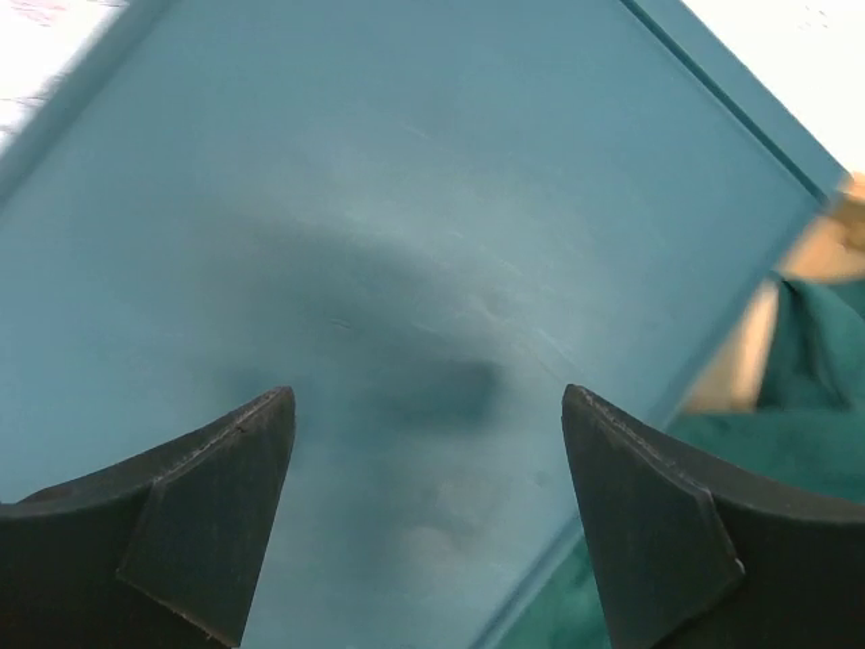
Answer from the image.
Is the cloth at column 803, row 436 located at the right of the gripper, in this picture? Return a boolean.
True
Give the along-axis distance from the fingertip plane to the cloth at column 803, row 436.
Estimated 5.6 cm.
